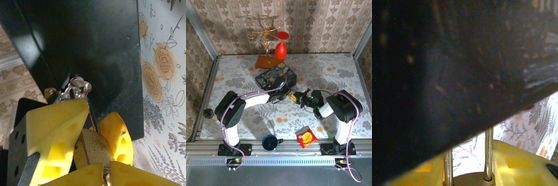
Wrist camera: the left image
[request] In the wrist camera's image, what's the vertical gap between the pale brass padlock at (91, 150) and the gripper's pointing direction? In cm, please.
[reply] up by 0.6 cm
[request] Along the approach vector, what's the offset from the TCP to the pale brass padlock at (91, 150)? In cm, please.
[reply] about 0.8 cm
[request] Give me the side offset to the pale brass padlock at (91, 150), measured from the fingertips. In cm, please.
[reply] left by 0.8 cm
